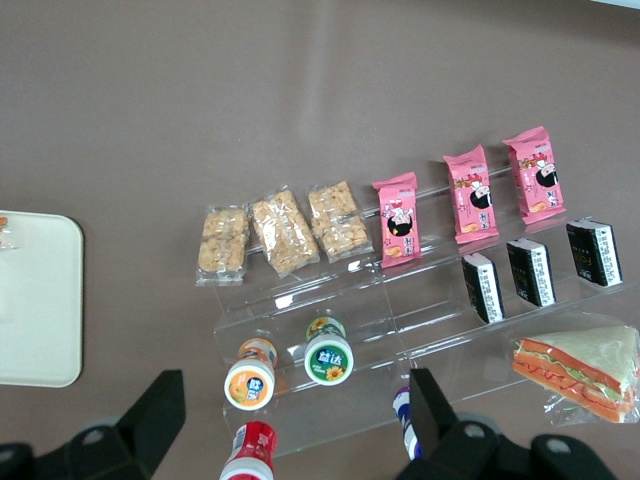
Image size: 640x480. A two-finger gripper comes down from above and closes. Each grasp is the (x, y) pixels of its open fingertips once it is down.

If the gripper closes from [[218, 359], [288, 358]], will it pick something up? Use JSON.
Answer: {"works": true}

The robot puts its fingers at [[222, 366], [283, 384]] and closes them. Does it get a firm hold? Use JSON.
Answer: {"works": true}

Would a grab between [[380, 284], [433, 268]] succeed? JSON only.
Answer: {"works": false, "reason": "slips"}

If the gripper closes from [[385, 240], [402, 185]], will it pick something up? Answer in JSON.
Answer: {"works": false, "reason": "too_narrow"}

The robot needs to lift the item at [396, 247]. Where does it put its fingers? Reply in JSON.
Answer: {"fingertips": [[370, 233], [418, 217]]}

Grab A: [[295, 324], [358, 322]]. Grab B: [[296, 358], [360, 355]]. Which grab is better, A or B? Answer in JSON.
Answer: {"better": "B", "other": "slips"}

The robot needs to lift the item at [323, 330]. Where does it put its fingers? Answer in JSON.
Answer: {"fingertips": [[297, 355], [359, 348]]}

